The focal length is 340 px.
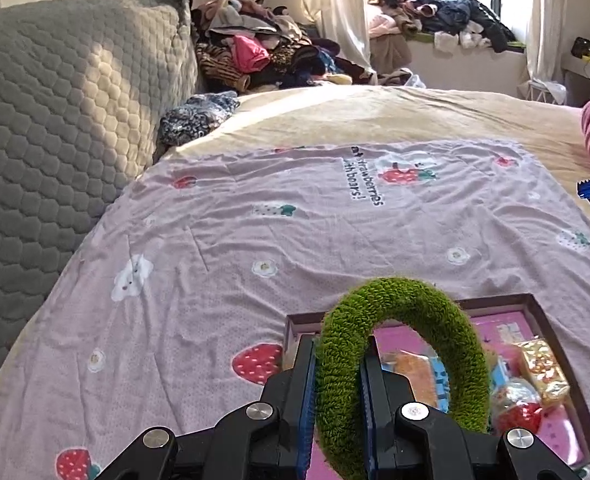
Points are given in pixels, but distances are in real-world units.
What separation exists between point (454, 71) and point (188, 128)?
7.372ft

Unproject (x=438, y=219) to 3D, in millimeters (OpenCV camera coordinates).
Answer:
(229, -35, 513)

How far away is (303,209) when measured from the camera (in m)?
0.58

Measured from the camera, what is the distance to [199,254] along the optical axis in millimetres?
515

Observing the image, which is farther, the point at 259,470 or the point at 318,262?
the point at 318,262

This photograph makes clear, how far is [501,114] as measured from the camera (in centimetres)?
102.7

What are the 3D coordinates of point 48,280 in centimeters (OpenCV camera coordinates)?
(-49.2, 6.9, 53.9)

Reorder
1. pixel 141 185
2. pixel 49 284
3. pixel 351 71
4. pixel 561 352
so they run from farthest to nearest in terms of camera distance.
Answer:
pixel 351 71, pixel 141 185, pixel 49 284, pixel 561 352

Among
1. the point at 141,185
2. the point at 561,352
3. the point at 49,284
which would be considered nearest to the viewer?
the point at 561,352

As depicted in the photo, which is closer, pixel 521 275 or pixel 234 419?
pixel 234 419

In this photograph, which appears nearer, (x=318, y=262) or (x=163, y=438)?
(x=163, y=438)

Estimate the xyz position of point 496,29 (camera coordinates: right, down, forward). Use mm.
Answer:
(1541, -1744, 1994)

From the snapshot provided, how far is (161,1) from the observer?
1.21 metres

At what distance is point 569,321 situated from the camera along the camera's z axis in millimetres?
326

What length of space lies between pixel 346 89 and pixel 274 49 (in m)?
0.49

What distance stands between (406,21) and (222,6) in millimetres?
1401

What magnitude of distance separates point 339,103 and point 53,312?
1.11m

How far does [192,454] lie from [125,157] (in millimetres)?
953

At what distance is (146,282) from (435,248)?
43.2 centimetres

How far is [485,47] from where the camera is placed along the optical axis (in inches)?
82.56

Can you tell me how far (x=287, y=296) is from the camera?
430mm

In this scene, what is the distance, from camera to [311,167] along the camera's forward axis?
2.321 feet

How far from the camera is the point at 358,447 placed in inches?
3.50
